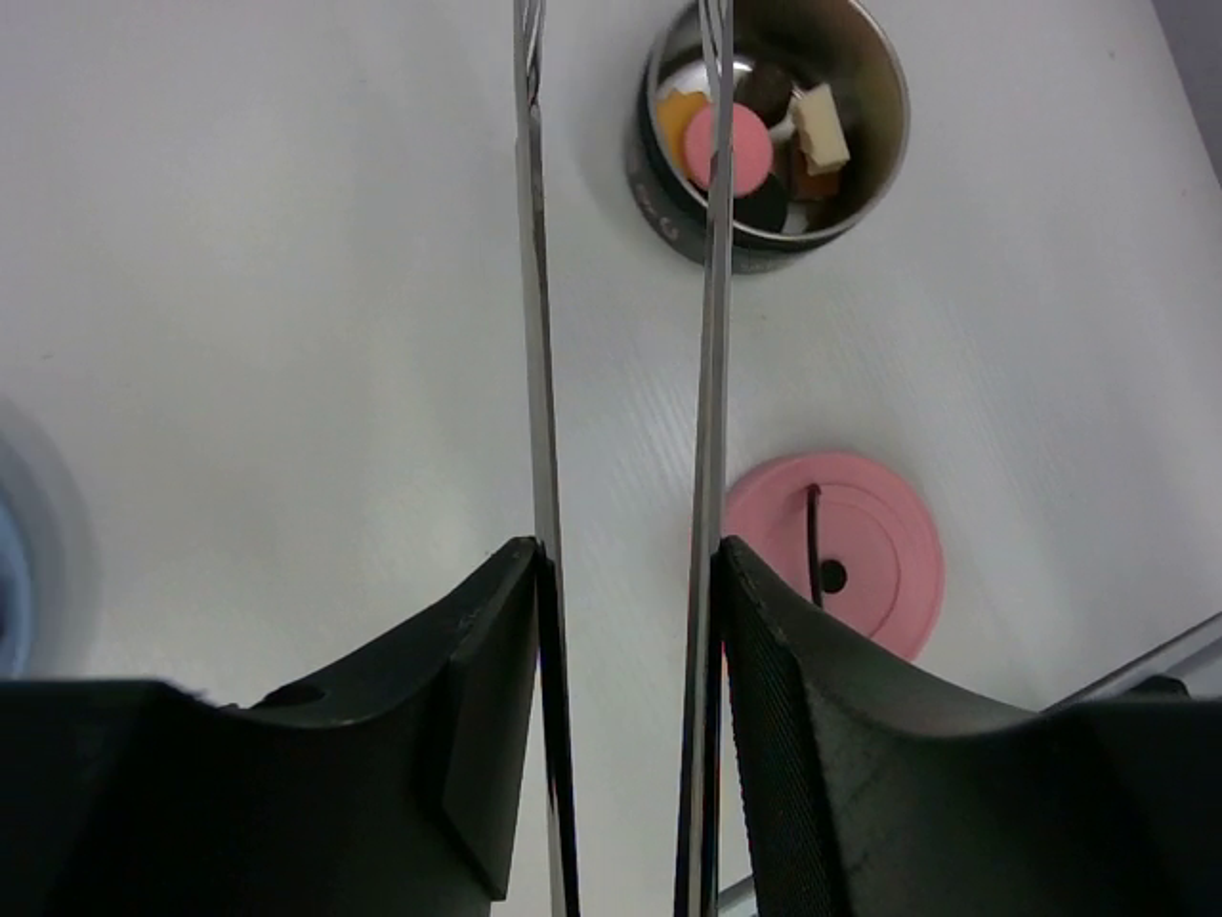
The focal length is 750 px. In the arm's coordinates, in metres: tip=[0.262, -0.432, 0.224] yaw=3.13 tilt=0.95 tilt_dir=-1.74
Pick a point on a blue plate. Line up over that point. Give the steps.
Blue plate: at (14, 558)
Spot straight below the gripper: (540, 526)
Offset right in the image: about -0.216 m
Offset up in the image: about -0.012 m
Image right, in the arm's axes = (cos(yaw), sin(yaw)) = (cos(3.13), sin(3.13)) = (-1.000, 0.012)
Image up, in the arm's axes = (-sin(yaw), cos(yaw)) = (-0.012, -1.000)
Move = offset right * image right + offset up * image up = -0.216 * (-1.000, 0.012) + (-0.012) * (-0.012, -1.000) = (0.216, 0.009) m
New position = tip + move = (0.262, -0.432) + (0.216, 0.009) = (0.478, -0.423) m
Distance to move = sqrt(0.216^2 + 0.009^2) = 0.216 m
Already lined up (within 0.02 m)? 0.216 >= 0.02, so no
